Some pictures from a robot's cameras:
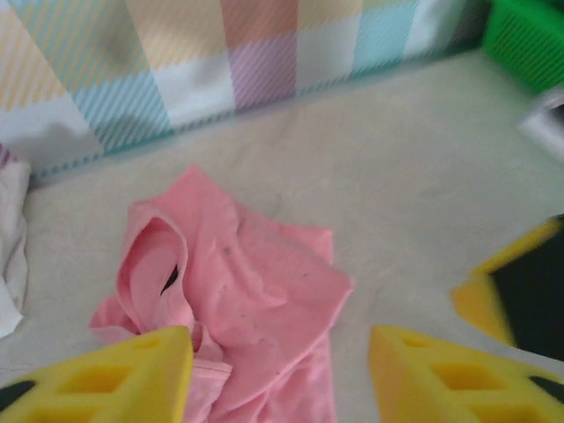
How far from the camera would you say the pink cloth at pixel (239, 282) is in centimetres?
about 28cm
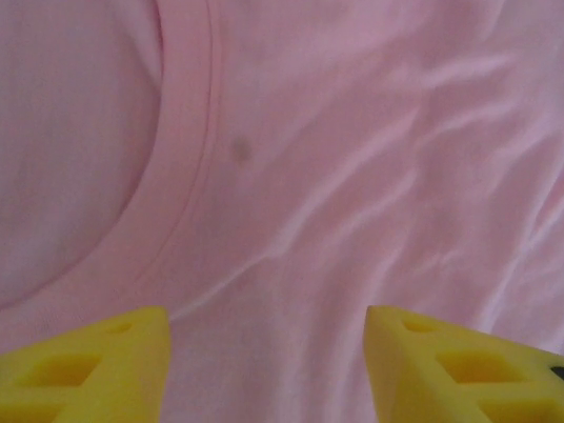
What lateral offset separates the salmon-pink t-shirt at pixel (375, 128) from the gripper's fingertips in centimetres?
4cm to the right
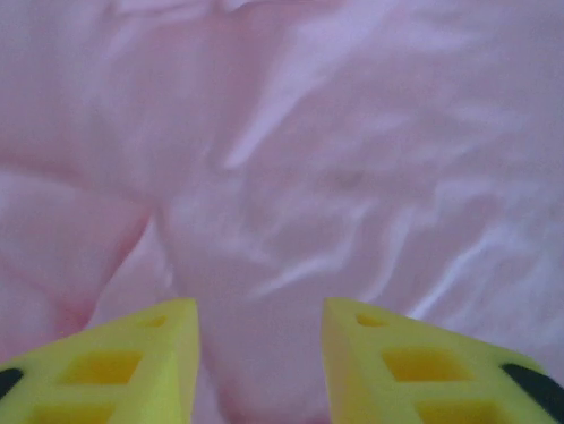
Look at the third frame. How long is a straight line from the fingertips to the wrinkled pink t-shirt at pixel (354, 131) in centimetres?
about 13cm
